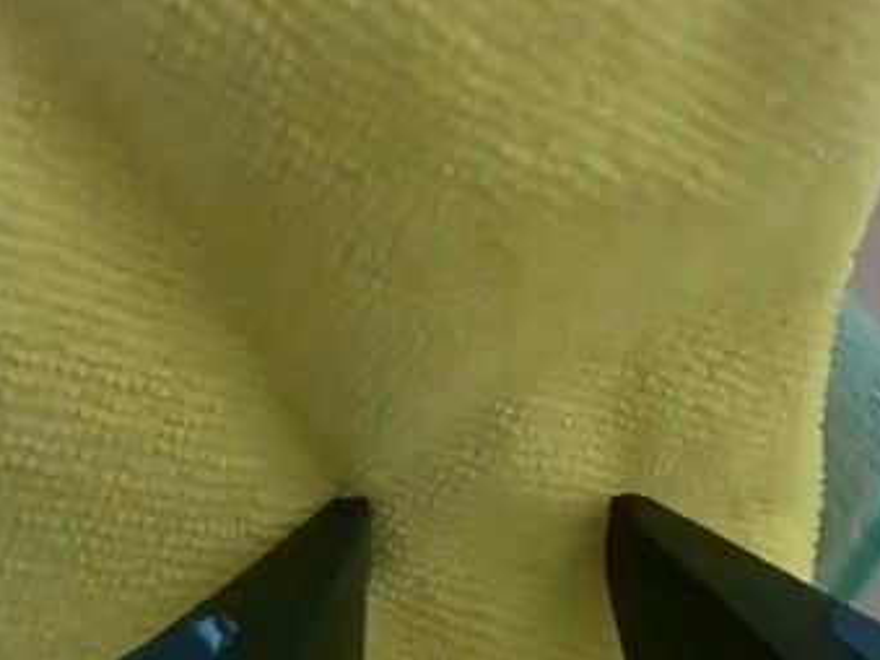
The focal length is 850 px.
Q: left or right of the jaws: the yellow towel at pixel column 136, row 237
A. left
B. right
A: A
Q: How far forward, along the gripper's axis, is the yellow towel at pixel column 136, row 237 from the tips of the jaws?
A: 0.005 m
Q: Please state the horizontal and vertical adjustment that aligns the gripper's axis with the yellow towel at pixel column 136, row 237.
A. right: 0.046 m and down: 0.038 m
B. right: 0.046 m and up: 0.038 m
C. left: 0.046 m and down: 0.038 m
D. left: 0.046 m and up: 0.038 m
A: D
